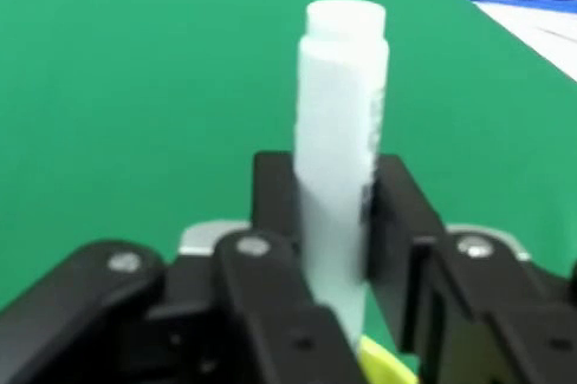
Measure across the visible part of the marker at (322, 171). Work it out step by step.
Physical size ≈ 1.4 cm
Endpoints: (293, 169), (373, 176)
Size in pixels = √((373 - 293)² + (176 - 169)²) = 80 px
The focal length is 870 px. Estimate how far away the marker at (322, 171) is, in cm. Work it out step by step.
Depth = focal length · physical size / size in pixels = 870 · 1.4 / 80 = 15.2 cm
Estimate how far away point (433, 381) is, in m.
0.131
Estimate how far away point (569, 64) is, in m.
0.636
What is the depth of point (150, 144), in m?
0.437
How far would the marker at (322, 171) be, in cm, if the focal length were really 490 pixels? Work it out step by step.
Depth = focal length · physical size / size in pixels = 490 · 1.4 / 80 = 8.6 cm
